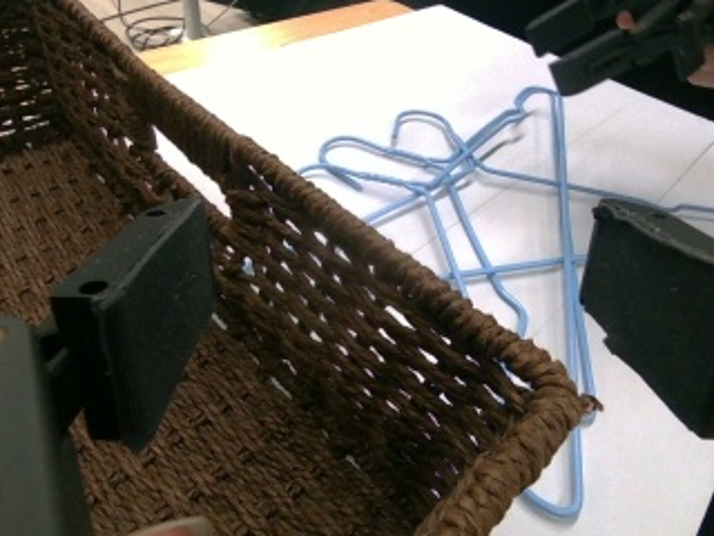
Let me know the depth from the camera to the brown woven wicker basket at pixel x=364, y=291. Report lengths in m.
Approx. 0.161 meters.

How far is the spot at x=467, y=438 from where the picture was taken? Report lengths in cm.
Approx. 14.9 centimeters.

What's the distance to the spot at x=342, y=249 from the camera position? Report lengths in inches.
Approx. 6.4 inches.

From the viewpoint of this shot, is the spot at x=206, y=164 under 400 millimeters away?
Yes.

